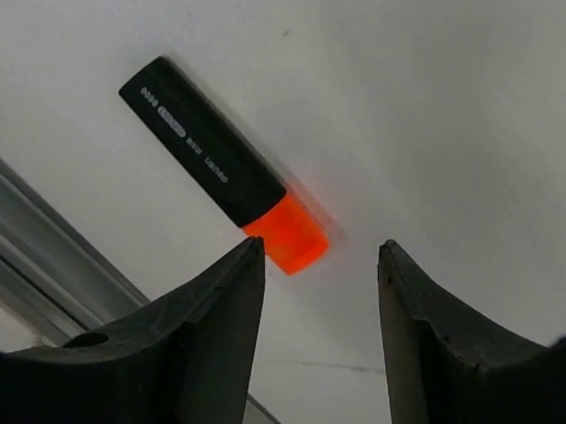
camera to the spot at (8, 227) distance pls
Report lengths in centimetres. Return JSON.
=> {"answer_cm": 25.3}
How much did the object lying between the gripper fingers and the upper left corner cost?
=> Can't tell from the photo.
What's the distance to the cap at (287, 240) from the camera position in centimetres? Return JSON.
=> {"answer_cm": 21.8}
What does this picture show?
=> A black marker-like object with a bright orange end lies on a pale surface, with two dark gripper fingers reaching in from the bottom and grey metallic-looking strips at the lower left.
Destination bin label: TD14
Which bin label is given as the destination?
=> The destination bin label is TD14.
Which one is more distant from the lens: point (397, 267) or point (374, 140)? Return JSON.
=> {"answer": "point (374, 140)"}
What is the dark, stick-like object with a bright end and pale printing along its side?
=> A highlighter or marker pen
